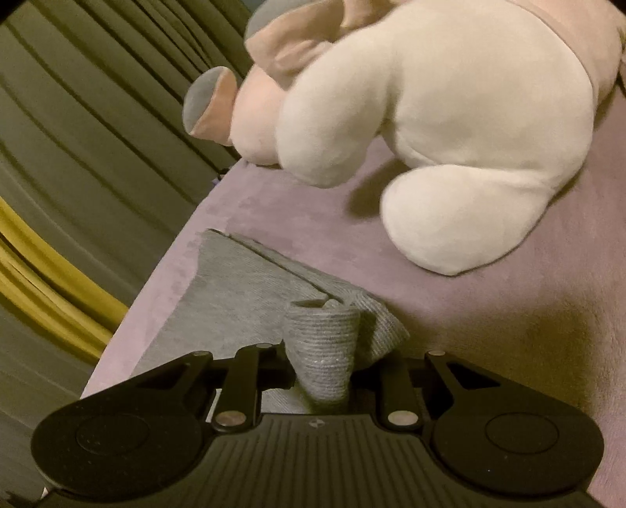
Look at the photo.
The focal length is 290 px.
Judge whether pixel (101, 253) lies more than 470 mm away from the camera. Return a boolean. True
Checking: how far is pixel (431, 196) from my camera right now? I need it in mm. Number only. 140
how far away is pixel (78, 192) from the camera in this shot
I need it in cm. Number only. 86.0
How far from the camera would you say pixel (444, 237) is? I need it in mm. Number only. 143
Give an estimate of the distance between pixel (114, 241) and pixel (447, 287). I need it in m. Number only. 1.248
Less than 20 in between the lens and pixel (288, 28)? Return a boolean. True
